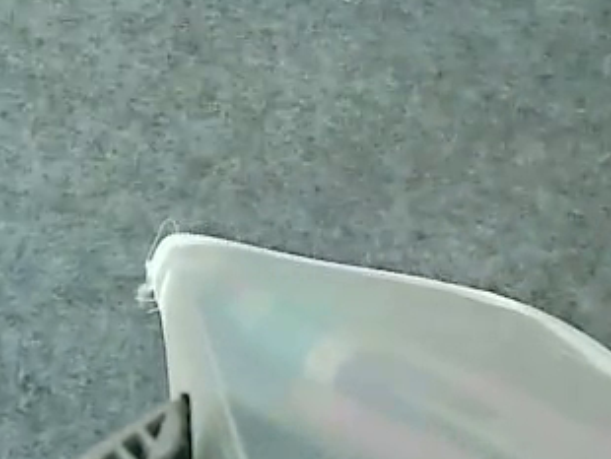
### What's the distance from my viewpoint to the spot at (x=535, y=270)?
About 28.4 cm

### how far is it the pouch at (x=458, y=396) to the spot at (x=535, y=270)
About 5.3 cm

### How far away does the pouch at (x=458, y=396) sit from the point where this was shot?
About 25.7 cm

### Which is closer to the camera if you compare the spot at (x=138, y=458) and the spot at (x=584, y=434)?
The spot at (x=138, y=458)

### Estimate the distance that separates the spot at (x=154, y=347) and the spot at (x=584, y=434).
About 13.1 cm

### Need depth of the spot at (x=391, y=221) from the camera.
About 29.1 cm

